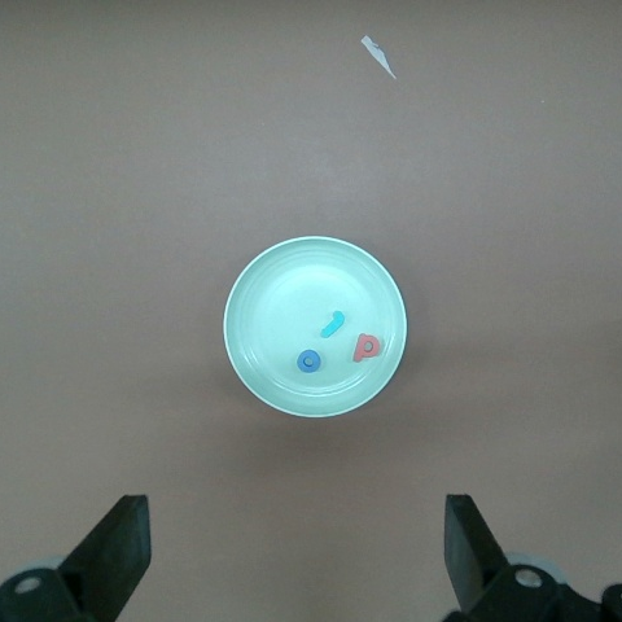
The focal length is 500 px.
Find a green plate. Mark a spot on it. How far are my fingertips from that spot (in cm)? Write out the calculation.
Where the fingertips would meet: pixel (299, 506), depth ≈ 16.4 cm
Green plate: pixel (316, 318), depth ≈ 56.3 cm
Ahead = object depth - fingertip depth = 56.3 - 16.4 = 39.9 cm
Right of the fingertips ≈ -0.5 cm
Down from the fingertips ≈ -6.1 cm
Total distance = sqrt(ahead^2 + right^2 + down^2) = sqrt(39.9^2 + (-0.5)^2 + (-6.1)^2) = 40.4 cm
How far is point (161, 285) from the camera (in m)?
0.561
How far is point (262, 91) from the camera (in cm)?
53.8
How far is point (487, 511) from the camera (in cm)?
59.4
